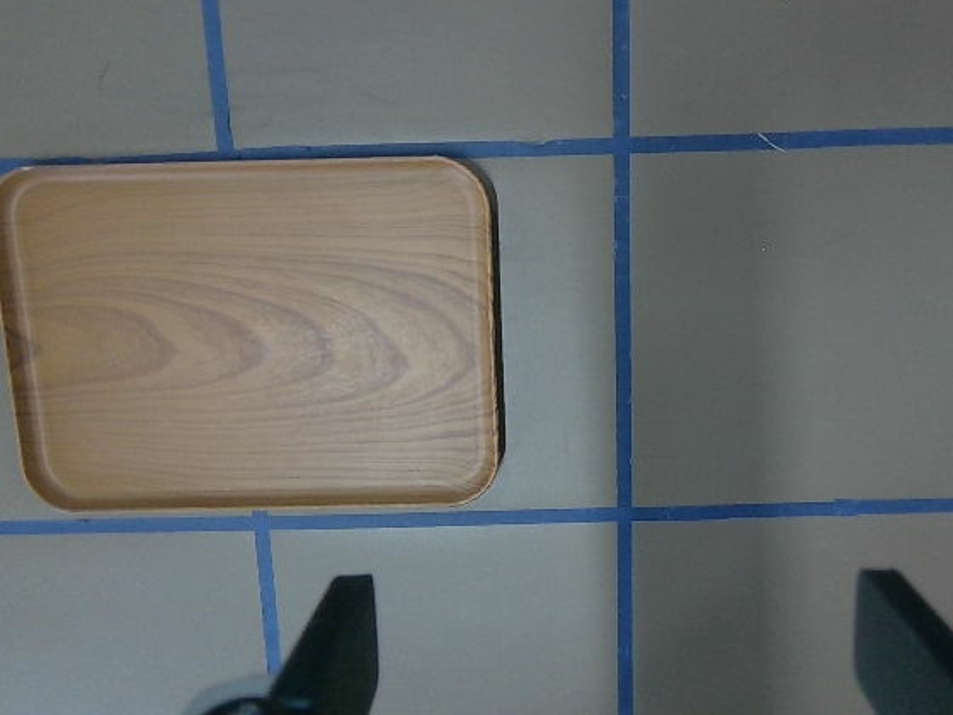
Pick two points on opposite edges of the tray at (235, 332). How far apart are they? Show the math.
True size: about 22.5 cm
Edges: (245, 162), (253, 505)
Size in the image = sqrt((253 - 245)^2 + (505 - 162)^2) = 343 px
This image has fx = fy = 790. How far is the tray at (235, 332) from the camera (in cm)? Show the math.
Depth = focal length * true size / size in the image = 790 * 22.5 / 343 = 51.8 cm
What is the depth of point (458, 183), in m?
0.485
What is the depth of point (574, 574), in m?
0.531
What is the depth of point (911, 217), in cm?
48.8
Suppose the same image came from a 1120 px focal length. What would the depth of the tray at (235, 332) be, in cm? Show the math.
Depth = focal length * true size / size in the image = 1120 * 22.5 / 343 = 73.5 cm
